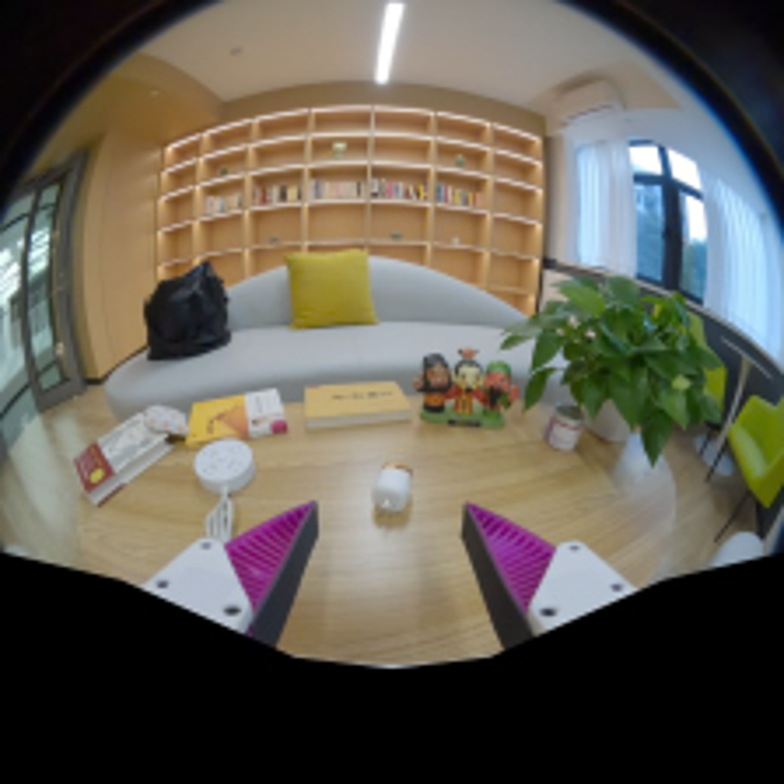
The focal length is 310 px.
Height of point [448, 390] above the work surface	5 cm.
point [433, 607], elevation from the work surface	0 cm.
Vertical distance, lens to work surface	32 cm.
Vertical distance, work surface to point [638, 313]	27 cm.
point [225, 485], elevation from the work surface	2 cm.
